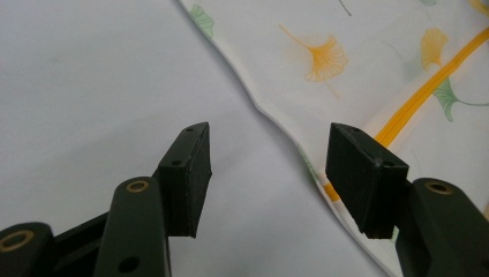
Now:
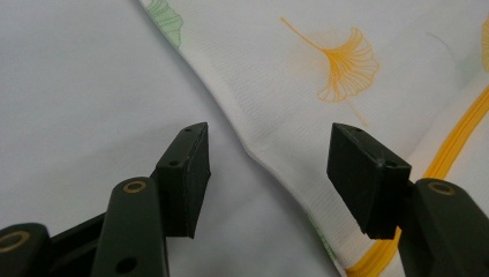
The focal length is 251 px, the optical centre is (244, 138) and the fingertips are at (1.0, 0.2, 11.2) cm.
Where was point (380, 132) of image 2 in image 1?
[347, 102]
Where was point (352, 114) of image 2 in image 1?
[328, 90]
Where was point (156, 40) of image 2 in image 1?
[194, 34]
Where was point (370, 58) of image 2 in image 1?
[342, 55]
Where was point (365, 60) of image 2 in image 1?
[337, 57]
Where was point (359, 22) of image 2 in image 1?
[334, 31]
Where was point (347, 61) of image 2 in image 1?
[325, 56]
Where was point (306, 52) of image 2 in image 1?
[296, 48]
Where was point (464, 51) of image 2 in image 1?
[409, 56]
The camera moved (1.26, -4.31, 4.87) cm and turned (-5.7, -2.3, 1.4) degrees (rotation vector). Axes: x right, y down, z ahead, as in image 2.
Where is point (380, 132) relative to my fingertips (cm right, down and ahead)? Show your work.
Match in image 1: (347, 102)
Lens distortion: small
Without the rotation = (347, 102) rotated by (5.7, 2.3, -1.4) degrees = (360, 72)
Disparity in y = 72 − 132 = -60 px
Pixels from centre = 72 − 138 = -66 px
Depth = (focal length × move down − pixels from centre × move ahead) / disparity = (251 × (-4.31) − (-66) × 4.87) / (-60) = (-1081.81 − (-321.42)) / (-60) = -760.39 / (-60) = 12.7 cm
Right of the camera = (x − centre x) × depth / focal length = (380 − 244) × 12.7 / 251 = 6.9 cm
Down from the camera = (y − centre y) × depth / focal length = (132 − 138) × 12.7 / 251 = -0.3 cm
Offset = (right, down, depth) − fingertips = (6.9, -0.3, 12.7) − (1.0, 0.2, 11.2) = (5.9, -0.5, 1.5) cm
Is that point where the fingertips would close? no
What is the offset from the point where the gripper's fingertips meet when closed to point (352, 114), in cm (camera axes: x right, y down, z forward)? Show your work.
Match in image 1: (328, 90)
Lens distortion: small
Without the rotation = (328, 90) rotated by (5.7, 2.3, -1.4) degrees = (340, 60)
Disparity in y = 60 − 114 = -54 px
Pixels from centre = 60 − 138 = -78 px
Depth = (focal length × move down − pixels from centre × move ahead) / disparity = (251 × (-4.31) − (-78) × 4.87) / (-54) = (-1081.81 − (-379.86)) / (-54) = -701.95 / (-54) = 13.0 cm
Right of the camera = (x − centre x) × depth / focal length = (352 − 244) × 13.0 / 251 = 5.6 cm
Down from the camera = (y − centre y) × depth / focal length = (114 − 138) × 13.0 / 251 = -1.2 cm
Offset = (right, down, depth) − fingertips = (5.6, -1.2, 13.0) − (1.0, 0.2, 11.2) = (4.6, -1.4, 1.8) cm
Is that point where the fingertips would close? no
